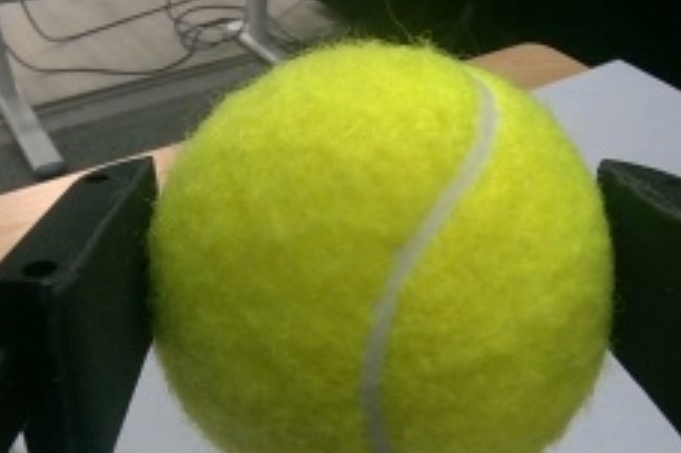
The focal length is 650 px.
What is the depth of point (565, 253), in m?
0.085
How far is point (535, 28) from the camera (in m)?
1.593
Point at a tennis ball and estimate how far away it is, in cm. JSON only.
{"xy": [379, 247], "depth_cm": 7.8}
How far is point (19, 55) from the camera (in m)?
1.969
